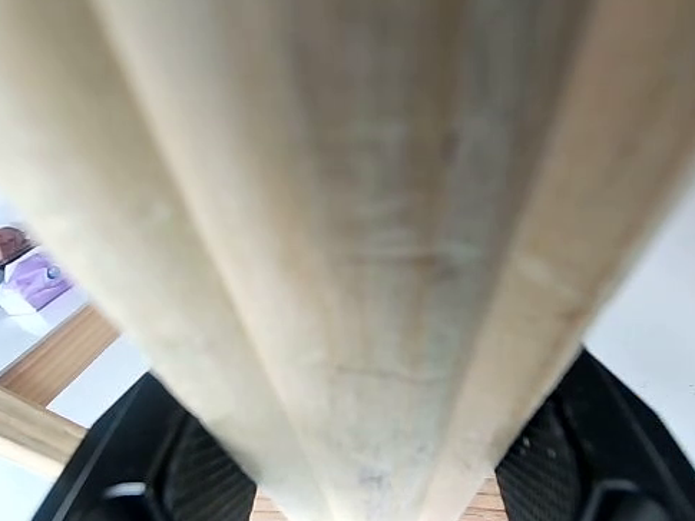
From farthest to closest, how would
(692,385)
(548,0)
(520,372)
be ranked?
(692,385) → (520,372) → (548,0)

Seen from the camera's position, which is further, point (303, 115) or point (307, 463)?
point (307, 463)

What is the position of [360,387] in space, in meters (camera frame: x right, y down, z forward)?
(0.002, 0.016, 0.055)

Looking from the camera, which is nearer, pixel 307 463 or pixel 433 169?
pixel 433 169

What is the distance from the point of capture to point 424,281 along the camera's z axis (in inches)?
1.72

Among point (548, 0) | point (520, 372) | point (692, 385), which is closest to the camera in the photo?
point (548, 0)

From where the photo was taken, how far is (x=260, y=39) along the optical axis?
3.1 cm

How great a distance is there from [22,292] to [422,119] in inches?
34.63

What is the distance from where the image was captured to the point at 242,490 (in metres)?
0.072

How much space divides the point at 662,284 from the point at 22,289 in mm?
865

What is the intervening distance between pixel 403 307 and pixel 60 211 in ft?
0.110

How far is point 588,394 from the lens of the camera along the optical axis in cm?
5.9

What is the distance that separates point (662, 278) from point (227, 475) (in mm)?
322

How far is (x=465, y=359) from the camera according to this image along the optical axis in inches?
2.05

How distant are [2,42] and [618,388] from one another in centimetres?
7.7

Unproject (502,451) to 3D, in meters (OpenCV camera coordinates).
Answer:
(0.024, 0.030, 0.068)

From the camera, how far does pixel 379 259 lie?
4.2cm

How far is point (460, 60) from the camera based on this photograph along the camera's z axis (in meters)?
0.031

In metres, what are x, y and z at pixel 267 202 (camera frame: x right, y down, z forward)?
(-0.007, -0.005, 0.039)

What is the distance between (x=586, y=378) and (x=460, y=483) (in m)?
0.029

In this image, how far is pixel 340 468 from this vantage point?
0.219 ft

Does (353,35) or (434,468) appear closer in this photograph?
(353,35)

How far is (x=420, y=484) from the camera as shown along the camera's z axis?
0.071 metres
